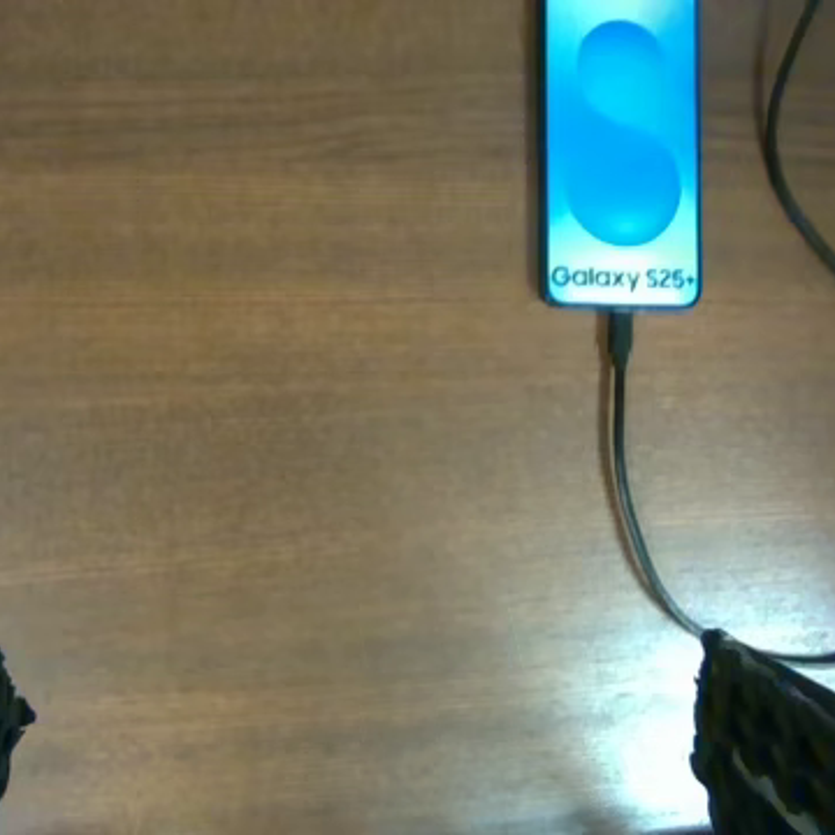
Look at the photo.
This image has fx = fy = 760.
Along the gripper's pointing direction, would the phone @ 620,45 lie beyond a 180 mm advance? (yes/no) Yes.
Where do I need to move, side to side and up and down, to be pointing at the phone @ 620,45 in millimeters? 117 mm right / 75 mm up.
